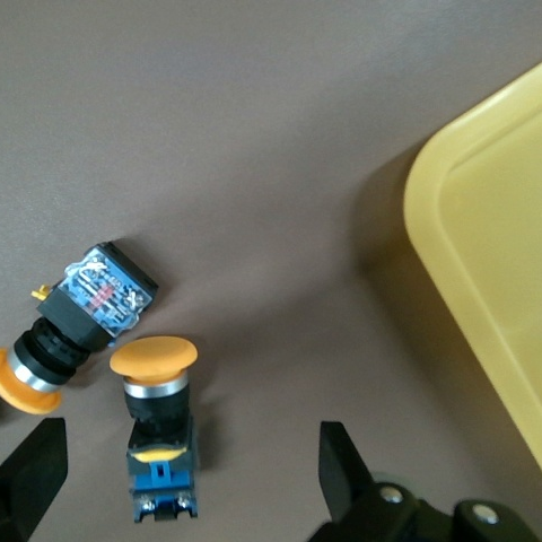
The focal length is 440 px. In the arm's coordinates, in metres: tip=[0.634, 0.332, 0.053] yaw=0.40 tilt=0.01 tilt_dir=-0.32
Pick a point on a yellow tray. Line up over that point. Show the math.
Yellow tray: at (496, 197)
Spot straight below the gripper: (202, 375)
Offset right in the picture ~ 0.143 m
Offset up in the picture ~ 0.089 m
Picture right, in the arm's axes = (cos(yaw), sin(yaw)) = (cos(0.40), sin(0.40)) = (0.921, 0.389)
Picture up, in the arm's axes = (-sin(yaw), cos(yaw)) = (-0.389, 0.921)
Move = offset right * picture right + offset up * picture up = 0.143 * (0.921, 0.389) + 0.089 * (-0.389, 0.921) = (0.097, 0.138) m
Goal = tip + move = (0.634, 0.332) + (0.097, 0.138) = (0.731, 0.470) m
Length of the move = sqrt(0.097**2 + 0.138**2) = 0.169 m
Already lined up (within 0.02 m)? 0.169 >= 0.02, so no
